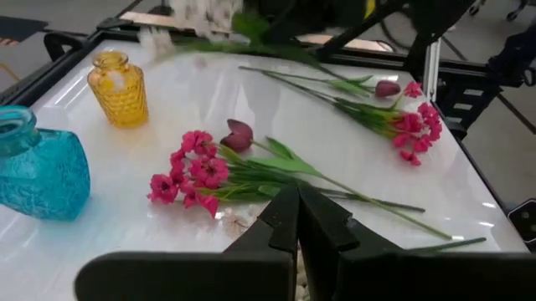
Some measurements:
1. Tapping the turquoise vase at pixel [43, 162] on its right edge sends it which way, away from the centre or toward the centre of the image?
away from the centre
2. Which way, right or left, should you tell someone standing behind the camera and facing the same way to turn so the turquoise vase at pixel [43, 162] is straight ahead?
left
